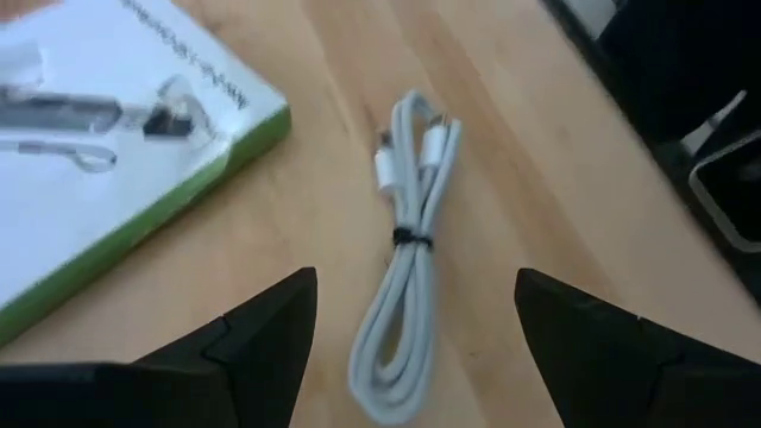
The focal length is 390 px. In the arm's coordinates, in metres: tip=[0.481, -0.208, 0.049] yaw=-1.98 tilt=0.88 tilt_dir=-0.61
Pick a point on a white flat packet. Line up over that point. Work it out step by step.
White flat packet: pixel (108, 155)
Spot straight below the gripper: (403, 302)
Offset right in the image ≈ -0.093 m
Offset up in the image ≈ 0.037 m
Image right, in the arm's axes = (cos(yaw), sin(yaw)) = (cos(-1.98), sin(-1.98)) = (-0.398, -0.917)
Image up, in the arm's axes = (-sin(yaw), cos(yaw)) = (0.917, -0.398)
Move = offset right × image right + offset up × image up = -0.093 × (-0.398, -0.917) + 0.037 × (0.917, -0.398) = (0.071, 0.071) m
Target = tip + move = (0.481, -0.208) + (0.071, 0.071) = (0.552, -0.137) m
Distance to move = √(0.071² + 0.071²) = 0.100 m
Lined up already (within 0.02 m)? 0.100 ≥ 0.02, so no
